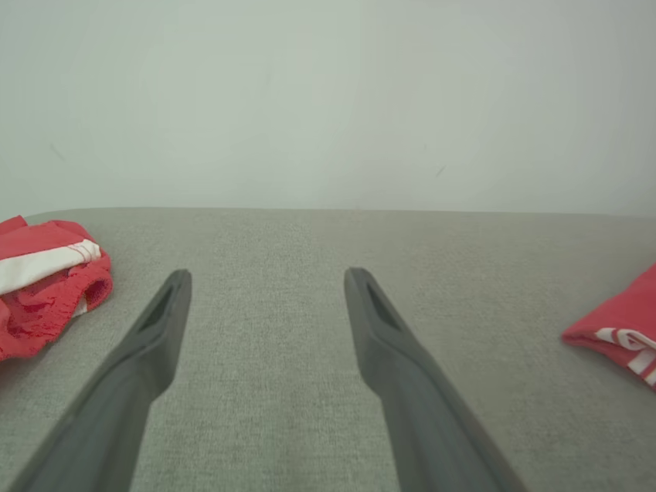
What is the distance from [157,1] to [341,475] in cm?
54.6

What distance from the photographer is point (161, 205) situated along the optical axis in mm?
558

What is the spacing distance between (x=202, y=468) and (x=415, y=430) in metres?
0.136

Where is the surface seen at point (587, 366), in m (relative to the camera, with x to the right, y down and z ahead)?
(0.156, 0.073, 0.243)

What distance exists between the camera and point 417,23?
0.512m

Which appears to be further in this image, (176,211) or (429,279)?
(176,211)

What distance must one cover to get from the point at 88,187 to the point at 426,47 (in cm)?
52.4

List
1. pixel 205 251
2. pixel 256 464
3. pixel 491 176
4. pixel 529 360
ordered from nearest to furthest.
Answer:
pixel 256 464 → pixel 529 360 → pixel 205 251 → pixel 491 176

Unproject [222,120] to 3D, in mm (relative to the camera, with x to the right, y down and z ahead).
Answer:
(-149, -179, 521)

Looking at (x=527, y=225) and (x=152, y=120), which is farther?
(x=152, y=120)

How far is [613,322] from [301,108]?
0.429 meters

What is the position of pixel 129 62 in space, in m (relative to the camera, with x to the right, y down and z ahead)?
(-0.263, -0.248, 0.468)

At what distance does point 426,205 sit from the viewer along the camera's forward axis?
62.9cm

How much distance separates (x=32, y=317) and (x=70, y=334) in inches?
1.25

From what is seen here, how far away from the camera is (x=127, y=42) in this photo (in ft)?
1.502

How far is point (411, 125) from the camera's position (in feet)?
1.869

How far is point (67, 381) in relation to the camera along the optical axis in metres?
0.184

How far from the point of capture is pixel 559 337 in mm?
262

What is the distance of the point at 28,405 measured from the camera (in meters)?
0.169

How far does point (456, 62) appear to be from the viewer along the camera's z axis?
541mm

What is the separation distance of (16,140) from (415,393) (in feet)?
2.137

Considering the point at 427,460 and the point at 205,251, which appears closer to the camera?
the point at 427,460

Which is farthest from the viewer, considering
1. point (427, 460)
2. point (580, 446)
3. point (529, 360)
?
point (529, 360)
